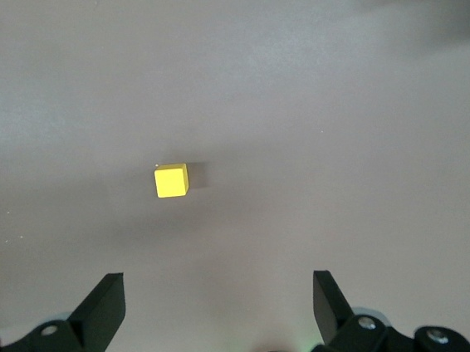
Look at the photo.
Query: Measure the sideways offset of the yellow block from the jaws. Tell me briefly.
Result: 10.4cm left, more or less.
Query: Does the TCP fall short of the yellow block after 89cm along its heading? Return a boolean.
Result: false
